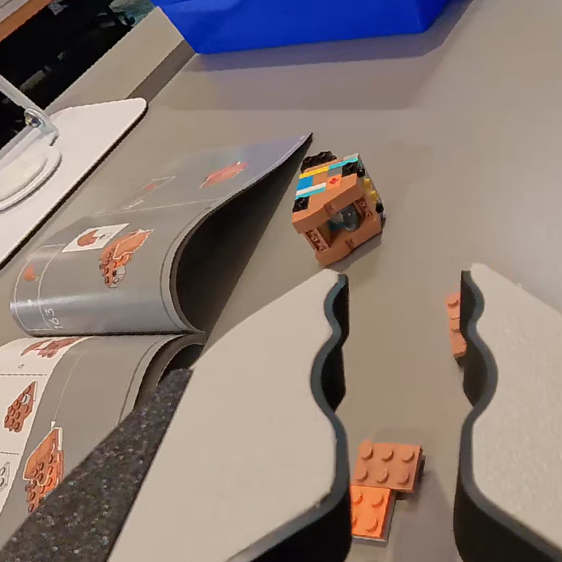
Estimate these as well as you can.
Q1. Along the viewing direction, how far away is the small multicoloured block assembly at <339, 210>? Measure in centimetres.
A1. About 26 centimeters

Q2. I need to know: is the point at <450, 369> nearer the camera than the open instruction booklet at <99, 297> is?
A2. Yes

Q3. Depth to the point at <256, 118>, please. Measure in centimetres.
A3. About 43 centimeters

